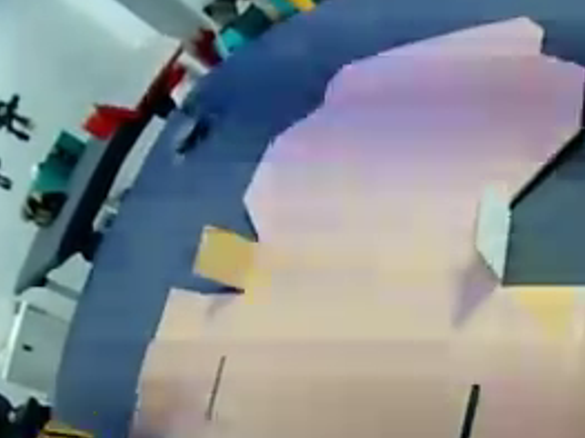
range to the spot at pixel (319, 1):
100.9 in
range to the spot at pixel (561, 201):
7.7 in
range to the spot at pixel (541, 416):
5.8 in
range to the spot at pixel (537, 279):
7.2 in
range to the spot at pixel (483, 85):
11.2 in
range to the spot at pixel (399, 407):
7.7 in
